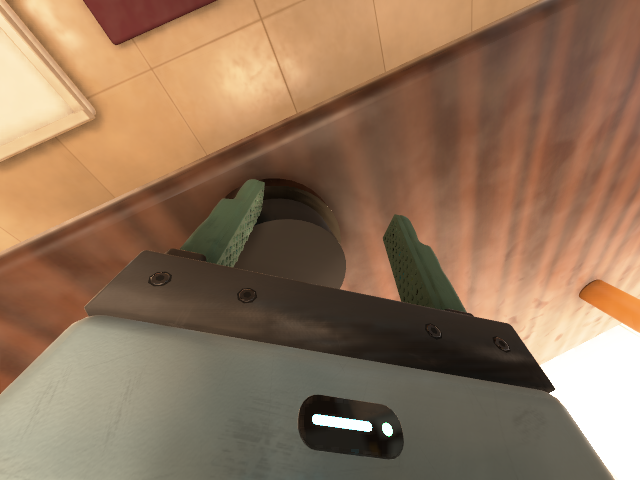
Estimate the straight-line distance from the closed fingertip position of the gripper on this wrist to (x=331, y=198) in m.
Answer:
0.055

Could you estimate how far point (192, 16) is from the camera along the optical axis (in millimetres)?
748

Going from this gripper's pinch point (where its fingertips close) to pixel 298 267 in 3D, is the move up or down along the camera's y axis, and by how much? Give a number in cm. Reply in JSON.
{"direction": "down", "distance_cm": 3.7}

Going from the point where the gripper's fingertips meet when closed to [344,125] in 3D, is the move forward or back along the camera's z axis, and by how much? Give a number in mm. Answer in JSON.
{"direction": "forward", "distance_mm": 25}

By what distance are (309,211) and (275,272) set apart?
4.8cm

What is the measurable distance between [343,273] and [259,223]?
0.240 ft

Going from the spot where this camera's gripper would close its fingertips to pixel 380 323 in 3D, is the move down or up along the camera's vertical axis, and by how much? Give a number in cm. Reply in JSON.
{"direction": "down", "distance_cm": 4.0}

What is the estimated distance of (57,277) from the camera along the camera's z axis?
177 millimetres

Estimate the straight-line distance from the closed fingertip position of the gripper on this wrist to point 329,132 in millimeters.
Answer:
67

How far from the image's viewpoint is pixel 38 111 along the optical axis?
28.62 inches

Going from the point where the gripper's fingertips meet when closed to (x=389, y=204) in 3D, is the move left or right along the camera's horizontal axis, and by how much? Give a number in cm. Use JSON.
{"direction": "right", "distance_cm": 6.0}

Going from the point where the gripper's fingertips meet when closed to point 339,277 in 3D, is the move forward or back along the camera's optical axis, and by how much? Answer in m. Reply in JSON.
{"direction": "forward", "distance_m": 0.025}

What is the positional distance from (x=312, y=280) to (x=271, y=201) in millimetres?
63

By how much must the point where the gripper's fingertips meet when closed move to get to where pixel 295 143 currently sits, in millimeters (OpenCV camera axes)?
(-23, -53, 22)

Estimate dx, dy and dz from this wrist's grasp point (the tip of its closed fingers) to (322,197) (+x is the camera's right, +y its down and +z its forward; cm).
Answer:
(-0.3, -1.8, 5.0)

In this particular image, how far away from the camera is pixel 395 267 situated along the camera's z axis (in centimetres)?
13.0

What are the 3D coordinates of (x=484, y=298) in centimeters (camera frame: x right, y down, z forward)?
(24.4, 8.7, 35.2)

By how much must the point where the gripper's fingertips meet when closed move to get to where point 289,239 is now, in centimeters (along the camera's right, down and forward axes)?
(-2.4, 1.8, -0.2)

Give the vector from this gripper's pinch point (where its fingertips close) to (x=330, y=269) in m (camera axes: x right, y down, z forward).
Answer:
(0.003, 0.039, 0.019)

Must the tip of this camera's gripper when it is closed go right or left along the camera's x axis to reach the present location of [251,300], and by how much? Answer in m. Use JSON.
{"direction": "left", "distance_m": 0.022}
